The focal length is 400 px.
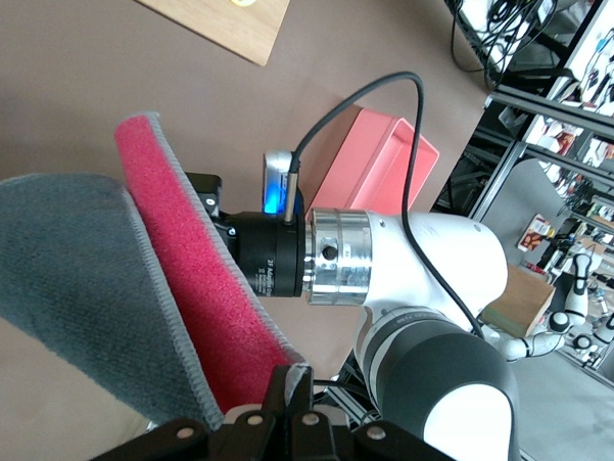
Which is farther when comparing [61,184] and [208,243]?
[61,184]

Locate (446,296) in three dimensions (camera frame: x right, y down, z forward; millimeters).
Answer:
(128, 61, 356)

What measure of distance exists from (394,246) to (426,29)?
709 mm

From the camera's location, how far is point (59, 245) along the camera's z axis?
0.213 metres

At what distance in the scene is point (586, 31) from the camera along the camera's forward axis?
1615mm

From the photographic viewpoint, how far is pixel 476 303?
14.39 inches

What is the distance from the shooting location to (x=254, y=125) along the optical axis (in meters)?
0.668

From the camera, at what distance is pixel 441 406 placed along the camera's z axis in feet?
0.837

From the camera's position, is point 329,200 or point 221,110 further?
point 329,200

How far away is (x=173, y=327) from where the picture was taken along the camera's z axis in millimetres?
177

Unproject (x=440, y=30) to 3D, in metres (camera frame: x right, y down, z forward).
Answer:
(0.305, -0.456, 0.898)

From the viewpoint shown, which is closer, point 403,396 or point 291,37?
point 403,396

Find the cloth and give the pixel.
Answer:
(79, 266)

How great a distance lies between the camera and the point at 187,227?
21.2 centimetres

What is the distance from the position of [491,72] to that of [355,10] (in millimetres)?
654

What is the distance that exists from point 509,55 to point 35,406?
1433 millimetres

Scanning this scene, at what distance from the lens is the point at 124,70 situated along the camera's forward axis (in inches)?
19.34

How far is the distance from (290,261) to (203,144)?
359 mm
